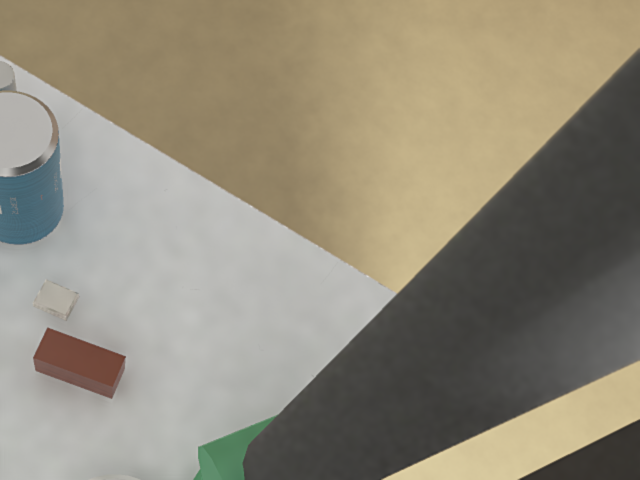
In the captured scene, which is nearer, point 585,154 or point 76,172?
point 585,154

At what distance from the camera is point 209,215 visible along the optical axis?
806 mm

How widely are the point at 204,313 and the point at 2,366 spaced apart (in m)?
0.153

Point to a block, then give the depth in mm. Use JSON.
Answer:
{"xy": [79, 363], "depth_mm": 703}

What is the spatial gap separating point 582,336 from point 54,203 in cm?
58.3

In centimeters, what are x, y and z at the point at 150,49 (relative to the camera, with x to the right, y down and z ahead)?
(-31.8, -35.7, 187.0)

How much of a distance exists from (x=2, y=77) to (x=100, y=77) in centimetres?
111.7

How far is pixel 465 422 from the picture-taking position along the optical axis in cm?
28.9

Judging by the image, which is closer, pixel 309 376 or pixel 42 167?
pixel 42 167

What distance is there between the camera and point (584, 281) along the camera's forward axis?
0.633ft

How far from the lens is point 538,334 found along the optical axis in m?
0.219

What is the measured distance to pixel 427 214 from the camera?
1.847 m

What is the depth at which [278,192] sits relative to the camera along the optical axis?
1.803 metres

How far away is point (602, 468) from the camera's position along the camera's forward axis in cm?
81.6

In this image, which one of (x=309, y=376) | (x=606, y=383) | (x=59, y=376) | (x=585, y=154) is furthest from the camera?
(x=606, y=383)

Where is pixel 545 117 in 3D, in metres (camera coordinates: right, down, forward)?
(0.450, -0.245, 1.992)

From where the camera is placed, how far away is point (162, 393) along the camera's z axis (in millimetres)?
739

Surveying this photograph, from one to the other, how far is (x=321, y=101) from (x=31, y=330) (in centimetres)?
122.7
